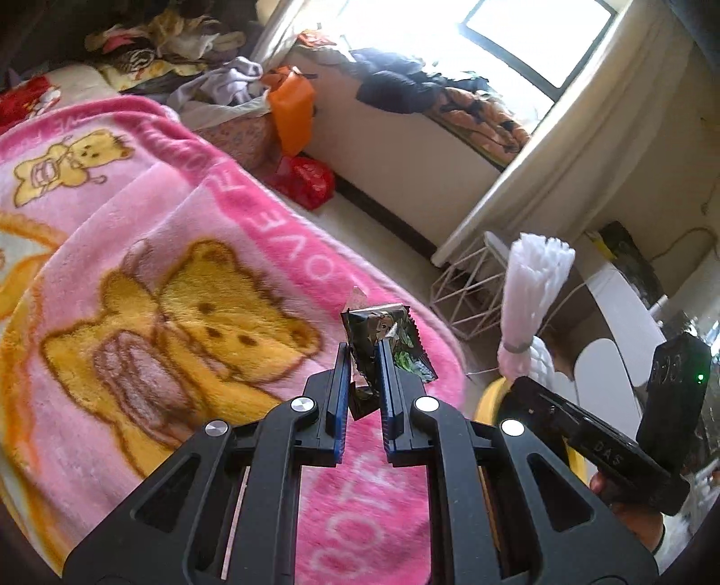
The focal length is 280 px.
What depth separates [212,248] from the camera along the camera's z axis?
0.228 m

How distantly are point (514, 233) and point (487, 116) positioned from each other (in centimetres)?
59.8

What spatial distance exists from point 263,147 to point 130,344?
4.311ft

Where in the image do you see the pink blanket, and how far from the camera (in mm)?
[270, 225], 287 mm

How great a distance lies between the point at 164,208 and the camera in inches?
8.70

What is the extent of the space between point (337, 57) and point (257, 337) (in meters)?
1.591

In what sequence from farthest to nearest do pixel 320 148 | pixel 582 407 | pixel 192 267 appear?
pixel 320 148 > pixel 582 407 > pixel 192 267

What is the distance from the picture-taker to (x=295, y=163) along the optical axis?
1.283 meters

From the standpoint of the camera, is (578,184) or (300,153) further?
(300,153)

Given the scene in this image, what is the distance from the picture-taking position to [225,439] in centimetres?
6.1

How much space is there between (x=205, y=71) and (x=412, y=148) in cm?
122.3

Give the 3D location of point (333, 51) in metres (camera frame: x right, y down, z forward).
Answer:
(-0.146, -1.309, 1.125)

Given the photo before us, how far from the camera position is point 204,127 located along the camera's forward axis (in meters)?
0.925

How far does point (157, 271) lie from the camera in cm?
18.8

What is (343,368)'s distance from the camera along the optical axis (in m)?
0.104

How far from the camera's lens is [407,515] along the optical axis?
0.163 meters

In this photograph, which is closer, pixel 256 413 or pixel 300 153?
pixel 256 413

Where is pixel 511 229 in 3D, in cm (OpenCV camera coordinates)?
(74.2, -28.0, 118.9)
